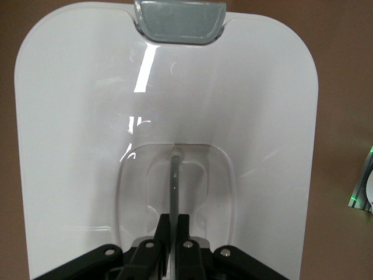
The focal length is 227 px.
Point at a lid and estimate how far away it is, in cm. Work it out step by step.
Pixel: (76, 146)
Opposite edges: (18, 140), (314, 141)
Size in the image = √((314 - 18)² + (141 - 140)²) = 296 px
Real size ≈ 23.2 cm
Depth = focal length · real size / size in the image = 227 · 23.2 / 296 = 17.8 cm
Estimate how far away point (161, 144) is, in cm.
19.0
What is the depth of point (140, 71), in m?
0.172
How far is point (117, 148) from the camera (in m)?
0.186
